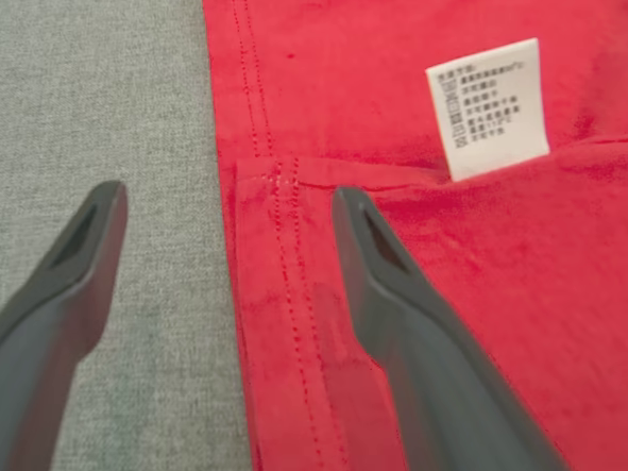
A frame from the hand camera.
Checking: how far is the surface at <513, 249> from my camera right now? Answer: 13.9 centimetres
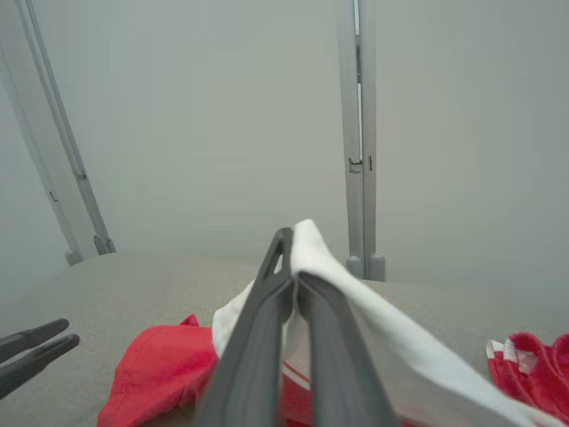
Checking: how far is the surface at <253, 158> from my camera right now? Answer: 76.3 centimetres
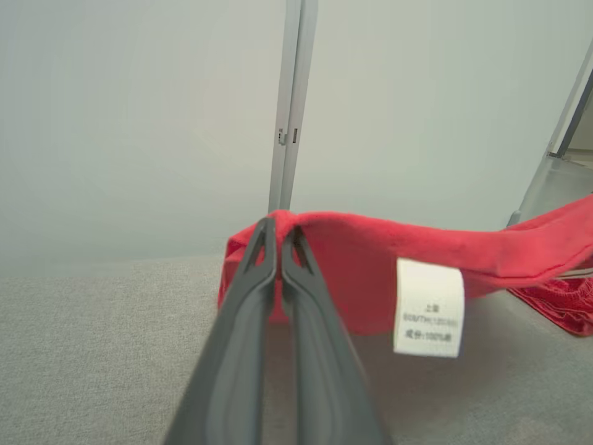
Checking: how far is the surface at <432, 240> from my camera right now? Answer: 10.7 centimetres
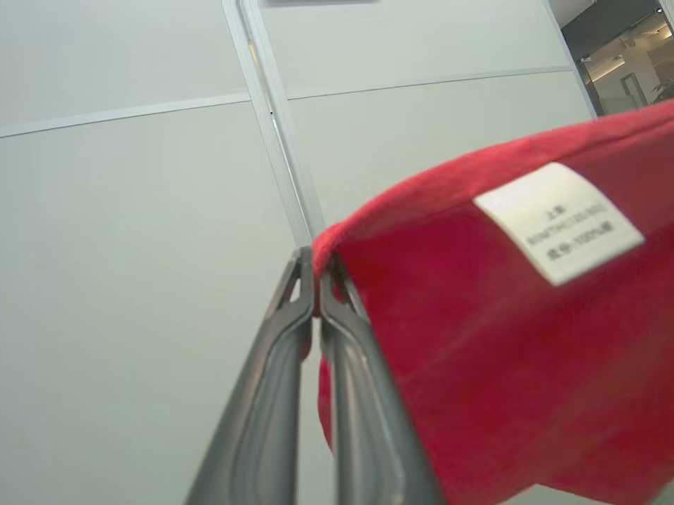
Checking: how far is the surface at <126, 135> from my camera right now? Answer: 54.6 centimetres
